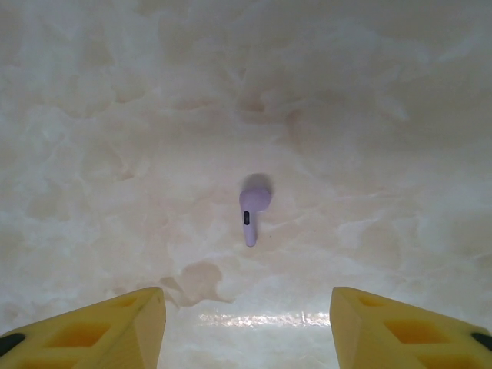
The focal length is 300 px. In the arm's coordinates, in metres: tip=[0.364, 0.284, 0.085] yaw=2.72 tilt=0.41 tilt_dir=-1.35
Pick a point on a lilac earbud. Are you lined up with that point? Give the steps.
Lilac earbud: at (251, 207)
Where the gripper would land: (281, 235)
Gap right in the image: about -0.014 m
Gap up in the image: about 0.017 m
Image right, in the arm's axes = (cos(yaw), sin(yaw)) = (cos(2.72), sin(2.72)) = (-0.912, 0.409)
Image up, in the arm's axes = (-sin(yaw), cos(yaw)) = (-0.409, -0.912)
Move = gap right * image right + gap up * image up = -0.014 * (-0.912, 0.409) + 0.017 * (-0.409, -0.912) = (0.006, -0.021) m
Target = tip + move = (0.364, 0.284) + (0.006, -0.021) = (0.370, 0.263) m
Distance to move = sqrt(0.006^2 + (-0.021)^2) = 0.022 m
Lined up (within 0.02 m)? 0.022 >= 0.02, so no
